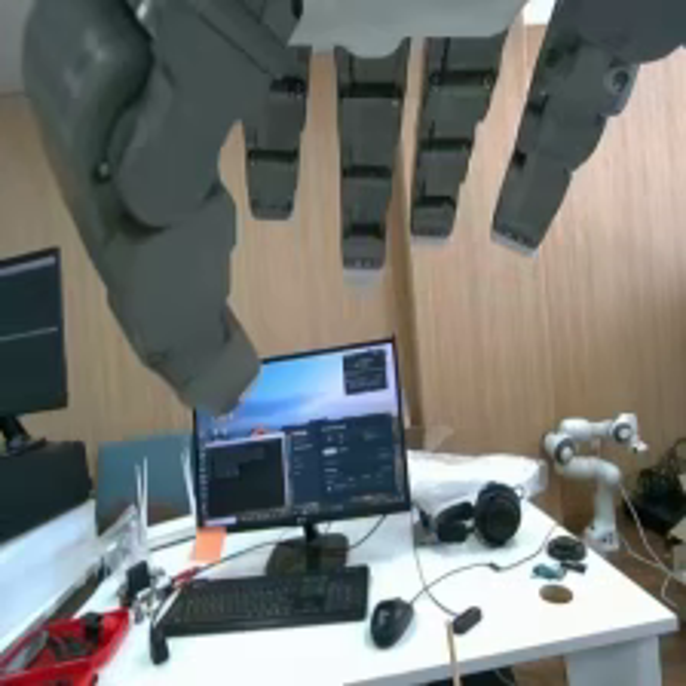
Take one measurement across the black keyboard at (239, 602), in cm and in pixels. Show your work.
Real size ≈ 42.7 cm
Edge pixels: (168, 609), (366, 592)
Apparent size = √((366 - 168)² + (609 - 592)²) = 199 px
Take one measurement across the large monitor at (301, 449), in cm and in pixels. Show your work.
Real size ≈ 52.7 cm
Edge pixels: (196, 460), (403, 440)
Apparent size = √((403 - 196)² + (460 - 440)²) = 208 px
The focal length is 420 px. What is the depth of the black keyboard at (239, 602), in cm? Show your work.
Depth = focal length × real size / apparent size = 420 × 42.7 / 199 = 90.1 cm
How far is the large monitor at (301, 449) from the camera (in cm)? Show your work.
Depth = focal length × real size / apparent size = 420 × 52.7 / 208 = 106.4 cm
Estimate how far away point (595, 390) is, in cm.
281.1
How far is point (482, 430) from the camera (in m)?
2.586
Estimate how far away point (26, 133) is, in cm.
271.4
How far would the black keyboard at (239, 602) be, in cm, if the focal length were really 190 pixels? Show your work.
Depth = focal length × real size / apparent size = 190 × 42.7 / 199 = 40.8 cm
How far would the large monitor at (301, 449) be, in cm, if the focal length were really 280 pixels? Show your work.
Depth = focal length × real size / apparent size = 280 × 52.7 / 208 = 70.9 cm
